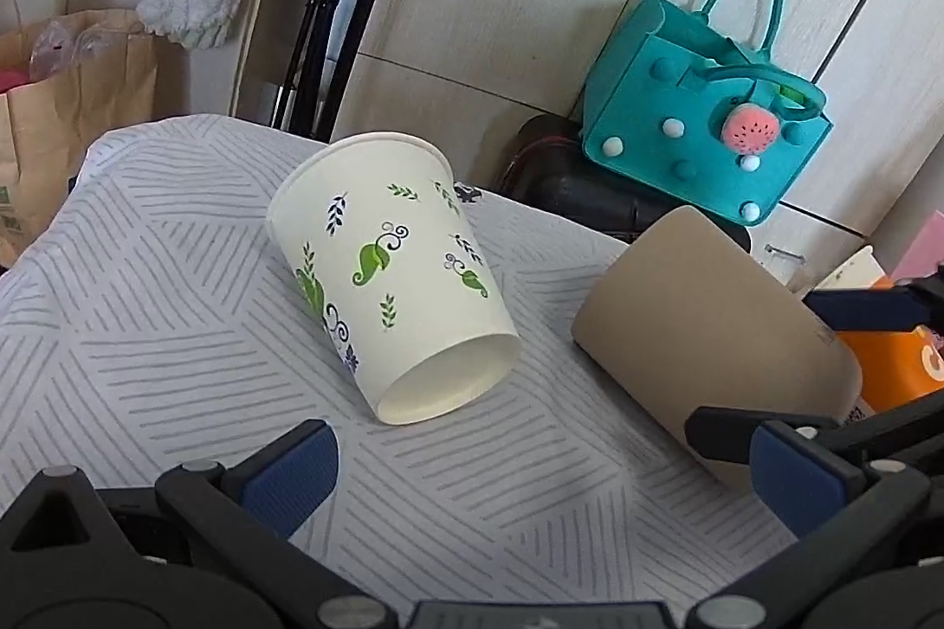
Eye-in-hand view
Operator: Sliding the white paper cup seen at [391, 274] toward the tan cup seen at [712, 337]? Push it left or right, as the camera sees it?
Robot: right
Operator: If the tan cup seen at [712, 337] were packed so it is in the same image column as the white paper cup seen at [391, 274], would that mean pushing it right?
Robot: no
